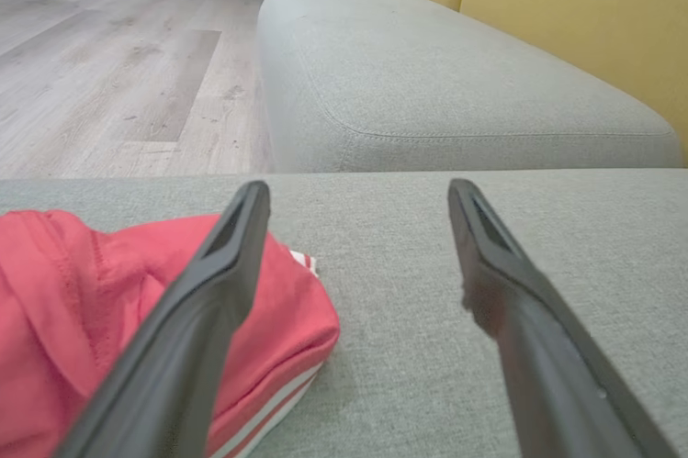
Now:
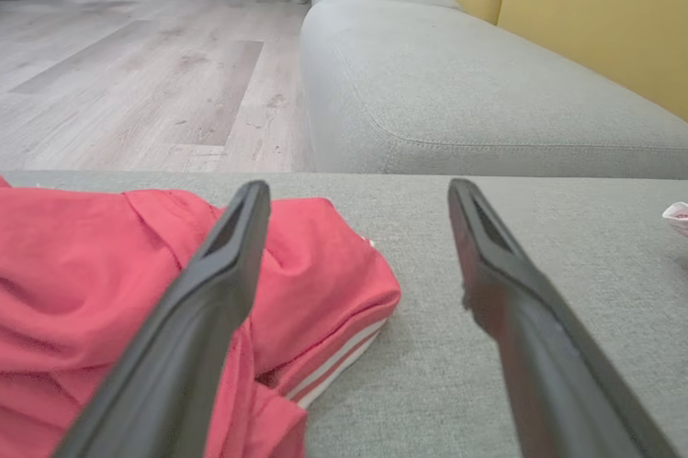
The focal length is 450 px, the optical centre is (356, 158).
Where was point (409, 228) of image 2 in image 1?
[358, 238]
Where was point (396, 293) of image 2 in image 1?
[334, 330]
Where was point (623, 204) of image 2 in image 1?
[593, 199]
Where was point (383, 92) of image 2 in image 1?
[339, 82]
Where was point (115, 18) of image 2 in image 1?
[61, 8]
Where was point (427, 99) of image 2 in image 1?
[386, 89]
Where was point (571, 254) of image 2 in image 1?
[540, 261]
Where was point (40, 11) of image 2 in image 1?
out of view
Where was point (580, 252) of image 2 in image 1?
[549, 259]
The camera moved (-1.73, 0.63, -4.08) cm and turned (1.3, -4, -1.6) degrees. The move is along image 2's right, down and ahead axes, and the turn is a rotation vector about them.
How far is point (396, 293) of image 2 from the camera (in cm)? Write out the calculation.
Same point in image 1: (334, 330)
Lens distortion: small
Without the rotation = (334, 330) rotated by (-1.3, 4, 1.6) degrees = (360, 341)
Disparity in y = 341 - 293 = 48 px
Pixels from centre = 341 - 158 = 183 px
Depth = (focal length * move down - pixels from centre * move ahead) / disparity = (450 * 0.63 - 183 * (-4.08)) / 48 = (283.5 - (-746.64)) / 48 = 1030.14 / 48 = 21.5 cm
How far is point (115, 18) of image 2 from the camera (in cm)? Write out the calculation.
Same point in image 1: (61, 8)
Lens distortion: small
Without the rotation = (61, 8) rotated by (-1.3, 4, 1.6) degrees = (110, 18)
Disparity in x = 110 - 115 = -5 px, too small to triangulate
Estimated depth: about 239.5 cm
